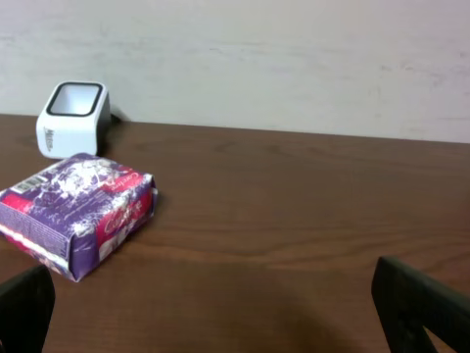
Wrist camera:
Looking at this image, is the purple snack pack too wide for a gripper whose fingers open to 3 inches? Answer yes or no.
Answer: yes
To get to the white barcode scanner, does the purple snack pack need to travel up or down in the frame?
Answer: up
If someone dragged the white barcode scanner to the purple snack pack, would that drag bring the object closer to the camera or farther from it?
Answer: closer
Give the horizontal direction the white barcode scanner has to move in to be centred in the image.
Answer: right
